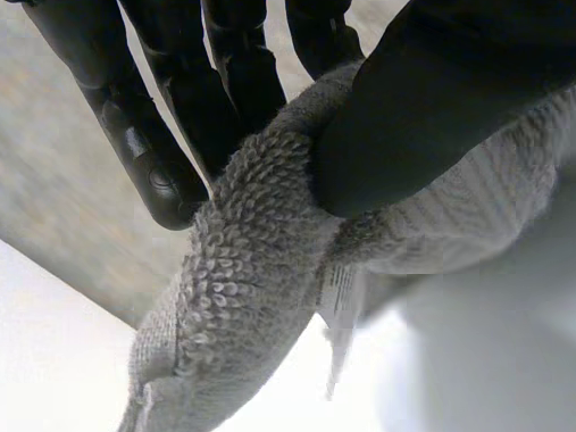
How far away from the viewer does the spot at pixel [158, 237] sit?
About 674 mm from the camera.
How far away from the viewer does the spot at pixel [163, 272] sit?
About 687 mm from the camera.
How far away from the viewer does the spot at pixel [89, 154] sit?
About 632 mm from the camera.
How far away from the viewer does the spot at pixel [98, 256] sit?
About 665 mm from the camera.
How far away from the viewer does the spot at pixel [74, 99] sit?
About 613 mm from the camera.
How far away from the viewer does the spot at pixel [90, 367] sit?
About 544 mm from the camera.
